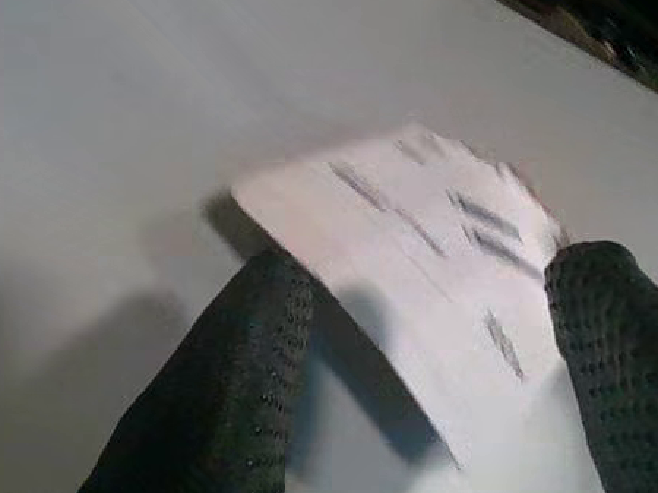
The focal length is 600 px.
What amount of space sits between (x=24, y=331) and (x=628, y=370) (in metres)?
0.110

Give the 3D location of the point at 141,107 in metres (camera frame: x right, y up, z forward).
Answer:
(-0.055, 0.041, 0.180)

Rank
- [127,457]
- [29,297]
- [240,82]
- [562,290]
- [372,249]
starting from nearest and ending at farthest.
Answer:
[127,457], [562,290], [29,297], [372,249], [240,82]

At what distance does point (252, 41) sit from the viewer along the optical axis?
23.3 centimetres

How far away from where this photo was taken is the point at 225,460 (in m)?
0.064

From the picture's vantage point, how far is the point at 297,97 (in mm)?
225

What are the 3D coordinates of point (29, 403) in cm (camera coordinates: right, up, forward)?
(-5.5, -2.9, 11.5)

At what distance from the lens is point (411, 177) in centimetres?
20.0

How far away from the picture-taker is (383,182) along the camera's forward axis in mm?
191

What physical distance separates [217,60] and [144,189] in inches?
2.93

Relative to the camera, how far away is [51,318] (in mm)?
127

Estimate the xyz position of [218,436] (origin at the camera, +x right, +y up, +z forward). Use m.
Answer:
(-0.011, -0.020, 0.063)

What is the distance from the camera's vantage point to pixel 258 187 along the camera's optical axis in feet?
0.541

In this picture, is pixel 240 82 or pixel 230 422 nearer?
pixel 230 422

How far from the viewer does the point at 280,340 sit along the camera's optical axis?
0.082 m

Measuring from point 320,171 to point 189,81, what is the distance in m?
0.057

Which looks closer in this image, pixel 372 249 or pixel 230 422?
pixel 230 422

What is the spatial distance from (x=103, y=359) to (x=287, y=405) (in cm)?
5.5

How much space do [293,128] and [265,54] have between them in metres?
0.040

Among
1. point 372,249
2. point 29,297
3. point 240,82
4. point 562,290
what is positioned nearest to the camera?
point 562,290

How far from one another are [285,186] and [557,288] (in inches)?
3.65

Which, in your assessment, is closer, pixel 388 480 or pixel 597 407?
pixel 597 407

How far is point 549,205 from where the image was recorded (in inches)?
11.24
